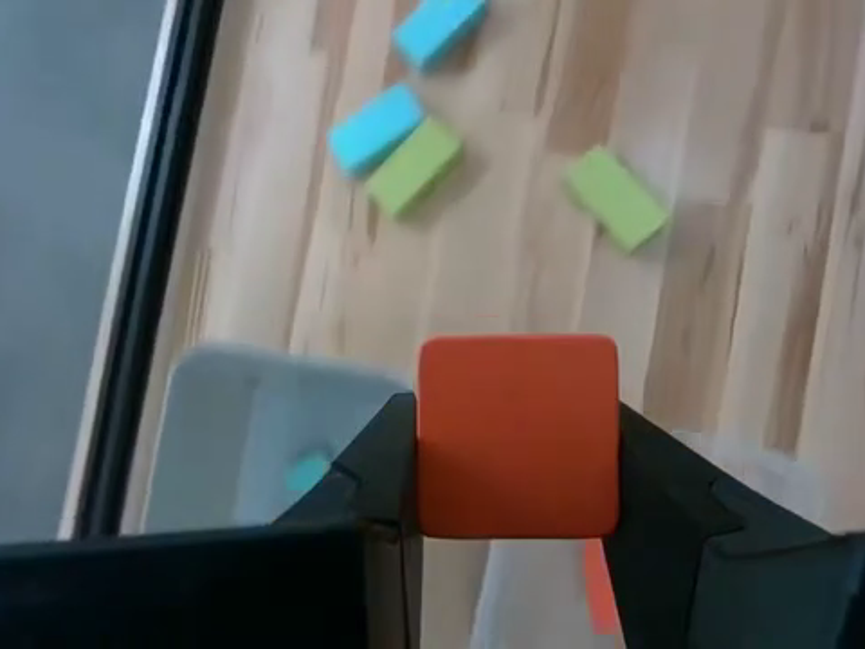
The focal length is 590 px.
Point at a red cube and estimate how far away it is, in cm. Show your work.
Location: (518, 435)
Edge pixels: (417, 436), (619, 436)
Size in the image = 619 - 417 = 202 px
Physical size: about 3.0 cm
Distance = focal length * physical size / size in the image = 590 * 3.0 / 202 = 8.8 cm
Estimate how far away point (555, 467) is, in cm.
8.6
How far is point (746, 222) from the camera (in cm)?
34.1
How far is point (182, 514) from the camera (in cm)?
32.6
